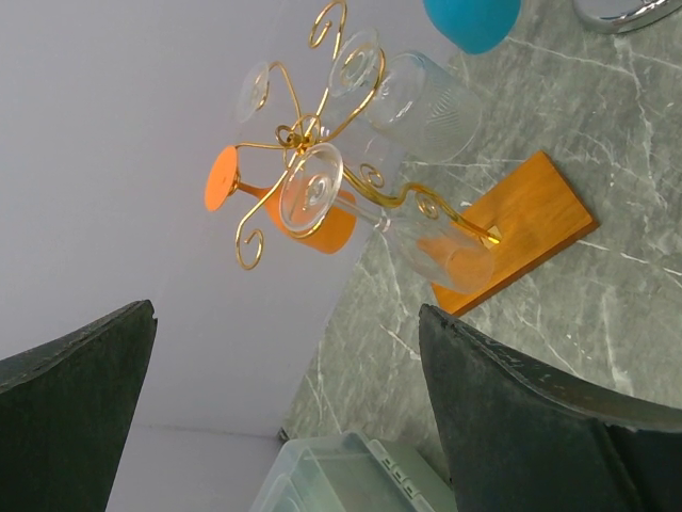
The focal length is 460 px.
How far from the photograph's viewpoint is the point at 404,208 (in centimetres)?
49.4

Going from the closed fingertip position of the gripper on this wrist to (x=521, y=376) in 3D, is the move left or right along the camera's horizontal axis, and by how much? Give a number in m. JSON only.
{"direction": "right", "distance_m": 0.053}

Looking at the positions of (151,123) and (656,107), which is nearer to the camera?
(656,107)

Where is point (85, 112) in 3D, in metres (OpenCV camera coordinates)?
(-0.316, -0.178, 0.544)

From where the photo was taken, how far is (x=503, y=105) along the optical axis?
671 mm

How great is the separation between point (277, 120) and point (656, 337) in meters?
0.529

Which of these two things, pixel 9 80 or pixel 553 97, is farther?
pixel 553 97

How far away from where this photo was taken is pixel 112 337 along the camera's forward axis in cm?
11.3

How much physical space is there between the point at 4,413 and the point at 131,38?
1.940 ft

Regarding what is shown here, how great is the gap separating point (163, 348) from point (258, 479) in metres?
0.268

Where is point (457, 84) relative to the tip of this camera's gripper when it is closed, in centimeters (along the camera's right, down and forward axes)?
(11.3, -15.7, 23.5)

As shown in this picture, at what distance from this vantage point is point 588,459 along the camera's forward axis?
0.208 feet

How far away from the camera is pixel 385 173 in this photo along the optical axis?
31.27 inches

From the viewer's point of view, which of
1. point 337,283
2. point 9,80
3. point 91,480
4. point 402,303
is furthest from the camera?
point 337,283

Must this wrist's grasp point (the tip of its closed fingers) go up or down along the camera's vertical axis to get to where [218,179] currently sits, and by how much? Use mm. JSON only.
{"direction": "up", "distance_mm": 103}

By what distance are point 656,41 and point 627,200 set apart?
0.184 metres

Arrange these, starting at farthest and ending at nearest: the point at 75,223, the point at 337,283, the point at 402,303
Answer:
the point at 337,283
the point at 402,303
the point at 75,223

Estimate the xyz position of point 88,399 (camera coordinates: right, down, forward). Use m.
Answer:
(-0.058, 0.033, 0.100)

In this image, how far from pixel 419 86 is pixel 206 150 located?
376mm

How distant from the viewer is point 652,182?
49.9 cm

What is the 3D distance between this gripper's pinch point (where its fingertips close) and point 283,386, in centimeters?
74.5

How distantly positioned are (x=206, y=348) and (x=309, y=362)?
0.673 feet

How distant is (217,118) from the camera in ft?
2.071

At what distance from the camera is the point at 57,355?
0.091 meters

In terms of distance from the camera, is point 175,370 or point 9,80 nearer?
point 9,80

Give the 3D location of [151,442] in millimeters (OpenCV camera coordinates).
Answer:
(-303, 298, 710)

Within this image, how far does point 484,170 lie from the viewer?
0.666 meters
